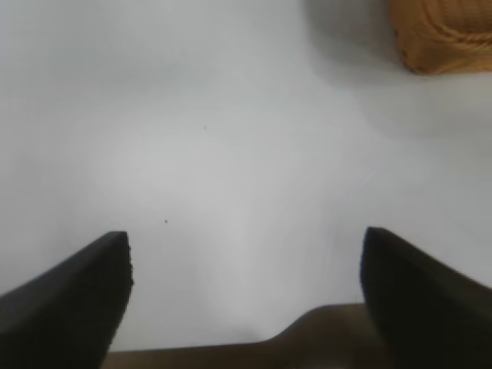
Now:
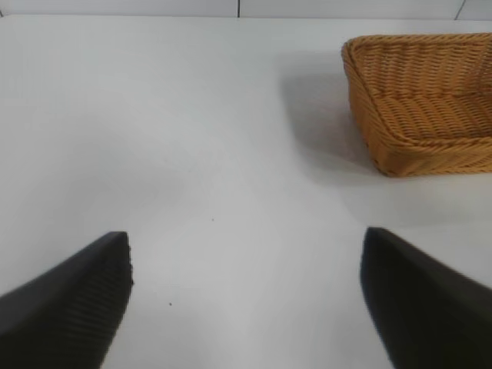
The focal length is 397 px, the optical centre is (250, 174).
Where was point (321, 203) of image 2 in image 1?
[335, 106]
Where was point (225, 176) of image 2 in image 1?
[224, 70]
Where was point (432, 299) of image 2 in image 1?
on the gripper
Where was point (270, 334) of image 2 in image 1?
[272, 253]
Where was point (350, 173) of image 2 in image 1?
[372, 68]
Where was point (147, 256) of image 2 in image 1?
[137, 167]
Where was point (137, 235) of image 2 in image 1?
[124, 143]
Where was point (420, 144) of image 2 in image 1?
[466, 39]
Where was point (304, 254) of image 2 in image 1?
[313, 166]
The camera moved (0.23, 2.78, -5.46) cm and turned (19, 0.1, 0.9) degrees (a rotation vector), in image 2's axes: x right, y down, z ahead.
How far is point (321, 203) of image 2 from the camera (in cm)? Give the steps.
In image 1: (335, 106)
Lens distortion: small
Corrected for the turn = (335, 106) rotated by (-19, -0.1, -0.9) degrees = (334, 238)
Disparity in y = 238 − 203 = 35 px
Pixels from centre = 238 − 174 = 64 px
Depth = (focal length × move down − pixels from centre × move ahead) ÷ disparity = (397 × 2.78 − 64 × (-5.46)) ÷ 35 = (1103.66 − (-349.44)) ÷ 35 = 1453.1 ÷ 35 = 41.5 cm
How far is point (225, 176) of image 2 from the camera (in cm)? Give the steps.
In image 1: (224, 70)
Lens distortion: small
Corrected for the turn = (224, 70) rotated by (-19, -0.1, -0.9) degrees = (224, 204)
Disparity in y = 204 − 176 = 28 px
Pixels from centre = 204 − 174 = 30 px
Depth = (focal length × move down − pixels from centre × move ahead) ÷ disparity = (397 × 2.78 − 30 × (-5.46)) ÷ 28 = (1103.66 − (-163.8)) ÷ 28 = 1267.46 ÷ 28 = 45.3 cm
